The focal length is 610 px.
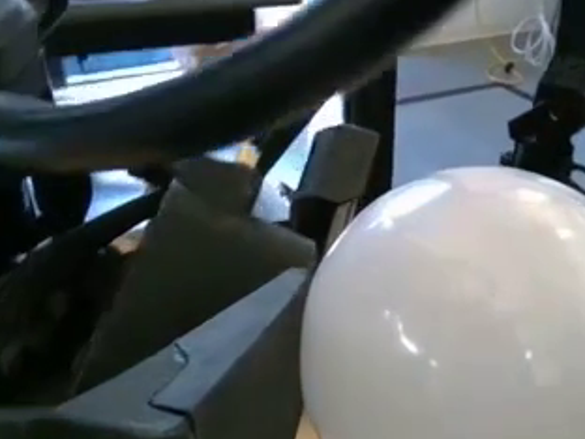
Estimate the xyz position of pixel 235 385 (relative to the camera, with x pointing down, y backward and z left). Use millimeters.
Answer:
(18, -70, 6)

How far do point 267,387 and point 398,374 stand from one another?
0.057 feet

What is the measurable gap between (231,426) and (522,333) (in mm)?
38

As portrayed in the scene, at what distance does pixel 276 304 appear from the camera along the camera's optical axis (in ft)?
0.293

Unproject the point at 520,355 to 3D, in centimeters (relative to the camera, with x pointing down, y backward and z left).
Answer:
(1.8, -7.6, -2.9)

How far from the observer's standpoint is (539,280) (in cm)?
7.8

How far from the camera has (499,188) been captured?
88 mm

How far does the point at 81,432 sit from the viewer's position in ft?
0.149

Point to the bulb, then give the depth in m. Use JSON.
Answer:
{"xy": [486, 344], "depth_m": 0.077}

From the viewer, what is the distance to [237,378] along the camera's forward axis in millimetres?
71

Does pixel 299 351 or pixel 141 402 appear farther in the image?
pixel 299 351

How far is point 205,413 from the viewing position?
0.211 ft

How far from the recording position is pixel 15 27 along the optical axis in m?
0.123

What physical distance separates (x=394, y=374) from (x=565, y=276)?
0.027 metres

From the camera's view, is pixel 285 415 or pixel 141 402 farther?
pixel 285 415

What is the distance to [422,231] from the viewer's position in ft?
0.280
